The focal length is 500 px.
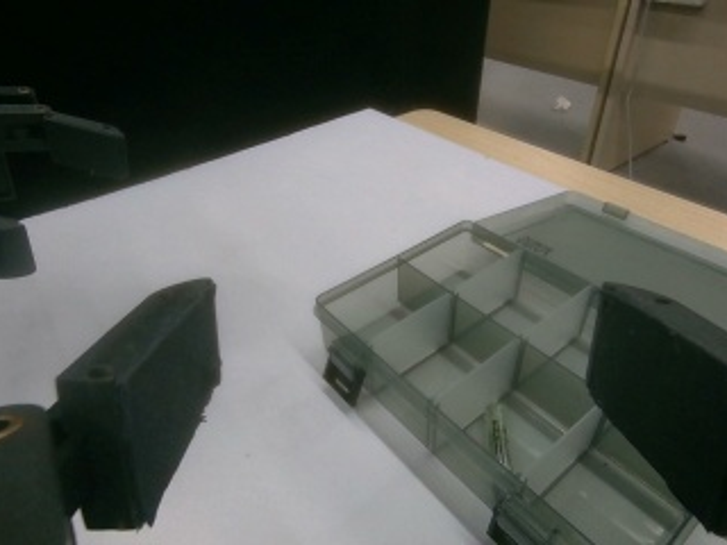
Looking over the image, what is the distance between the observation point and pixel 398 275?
0.32m

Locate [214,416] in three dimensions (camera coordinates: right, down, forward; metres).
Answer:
(-0.082, 0.080, 0.271)

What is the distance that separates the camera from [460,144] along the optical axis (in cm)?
59.3

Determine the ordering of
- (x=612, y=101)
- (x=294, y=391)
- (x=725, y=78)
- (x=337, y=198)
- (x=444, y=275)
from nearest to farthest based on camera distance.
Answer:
(x=294, y=391)
(x=444, y=275)
(x=337, y=198)
(x=725, y=78)
(x=612, y=101)

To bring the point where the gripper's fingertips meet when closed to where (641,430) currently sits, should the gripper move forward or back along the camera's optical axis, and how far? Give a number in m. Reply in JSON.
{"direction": "back", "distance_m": 0.031}

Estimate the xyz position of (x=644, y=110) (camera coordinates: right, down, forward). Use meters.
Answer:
(0.999, -0.579, 1.759)

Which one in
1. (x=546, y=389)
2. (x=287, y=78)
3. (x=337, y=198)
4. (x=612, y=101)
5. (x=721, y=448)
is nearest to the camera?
(x=721, y=448)

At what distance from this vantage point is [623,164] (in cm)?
183.1

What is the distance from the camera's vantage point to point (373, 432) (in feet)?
0.85

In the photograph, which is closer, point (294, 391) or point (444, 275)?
point (294, 391)

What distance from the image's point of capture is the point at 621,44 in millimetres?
1488

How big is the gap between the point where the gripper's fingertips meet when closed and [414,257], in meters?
0.21

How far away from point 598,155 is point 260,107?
143.1cm

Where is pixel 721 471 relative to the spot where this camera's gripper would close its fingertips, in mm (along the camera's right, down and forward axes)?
(40, 20, -46)

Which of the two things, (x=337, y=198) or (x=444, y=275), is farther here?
(x=337, y=198)

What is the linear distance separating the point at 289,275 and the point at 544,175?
30.3 centimetres

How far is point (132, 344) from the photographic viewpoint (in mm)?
70

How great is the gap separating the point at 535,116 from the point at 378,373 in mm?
2396

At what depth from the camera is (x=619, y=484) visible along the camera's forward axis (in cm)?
23.0

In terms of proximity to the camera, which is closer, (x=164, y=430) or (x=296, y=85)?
(x=164, y=430)

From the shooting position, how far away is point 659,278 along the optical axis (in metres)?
0.34

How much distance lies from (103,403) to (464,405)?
206 mm

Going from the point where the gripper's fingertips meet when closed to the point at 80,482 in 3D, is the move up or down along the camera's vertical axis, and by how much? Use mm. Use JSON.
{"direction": "down", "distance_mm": 20}

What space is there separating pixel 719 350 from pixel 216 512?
222mm

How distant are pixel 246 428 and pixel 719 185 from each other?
2.05 metres

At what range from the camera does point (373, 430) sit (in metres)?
0.26

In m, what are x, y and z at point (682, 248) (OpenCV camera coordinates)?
(0.235, -0.018, 0.364)
